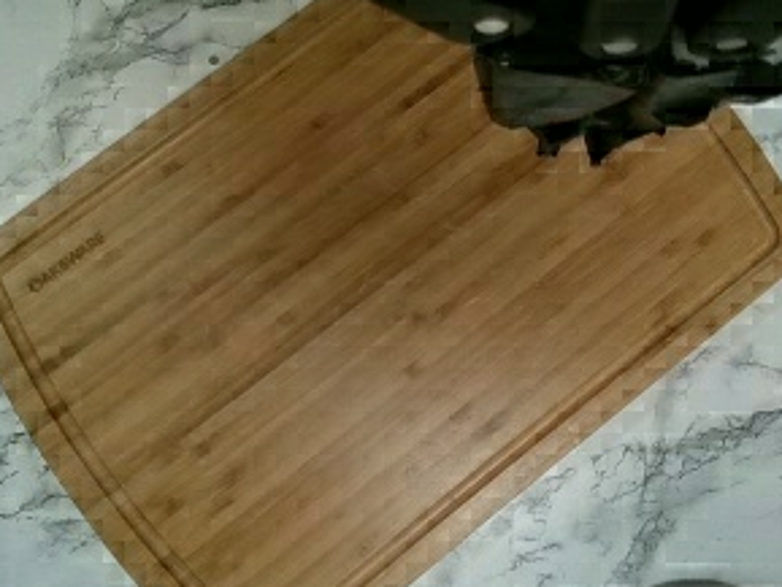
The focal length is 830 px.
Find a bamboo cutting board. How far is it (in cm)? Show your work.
Position in the image: (326, 309)
Edges: (224, 68), (532, 479)
Apparent span = √((532 - 224)² + (479 - 68)²) = 514 px
Actual span ≈ 29.3 cm
Distance from the camera = focal length × actual span / apparent span = 830 × 29.3 / 514 = 47.3 cm
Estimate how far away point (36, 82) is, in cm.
50.2
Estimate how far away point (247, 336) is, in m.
0.461
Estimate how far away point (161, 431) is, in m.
0.453
